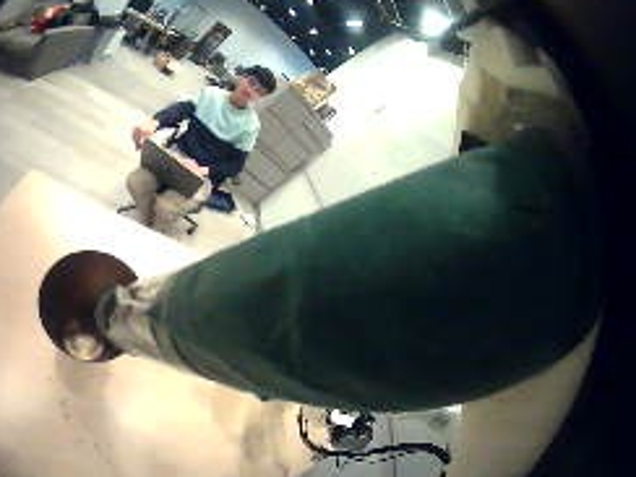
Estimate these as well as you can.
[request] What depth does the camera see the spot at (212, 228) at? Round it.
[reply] approximately 159 cm
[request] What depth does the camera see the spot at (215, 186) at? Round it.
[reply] approximately 116 cm
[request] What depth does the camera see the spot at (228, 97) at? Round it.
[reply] approximately 93 cm
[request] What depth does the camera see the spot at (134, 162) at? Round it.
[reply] approximately 109 cm
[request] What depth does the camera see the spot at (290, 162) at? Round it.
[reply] approximately 223 cm
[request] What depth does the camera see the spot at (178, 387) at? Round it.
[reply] approximately 28 cm
